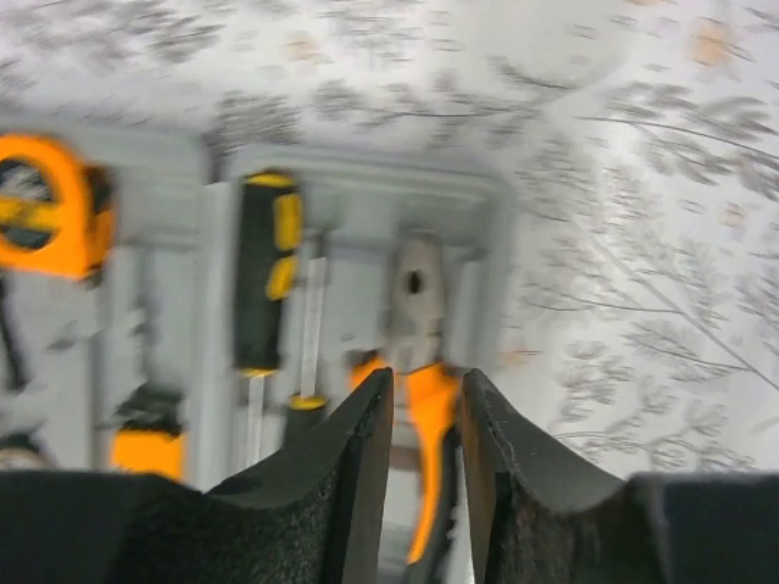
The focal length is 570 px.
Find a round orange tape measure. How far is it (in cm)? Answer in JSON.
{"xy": [39, 204], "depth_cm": 23.7}
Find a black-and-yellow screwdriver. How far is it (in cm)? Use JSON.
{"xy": [272, 202], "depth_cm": 22.8}
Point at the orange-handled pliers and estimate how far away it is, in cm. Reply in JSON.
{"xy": [426, 384], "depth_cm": 23.1}
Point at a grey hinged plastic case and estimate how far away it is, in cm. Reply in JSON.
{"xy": [364, 199], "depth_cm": 24.6}
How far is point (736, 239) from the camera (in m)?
0.232
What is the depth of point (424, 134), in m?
0.241
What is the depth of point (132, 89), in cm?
25.3
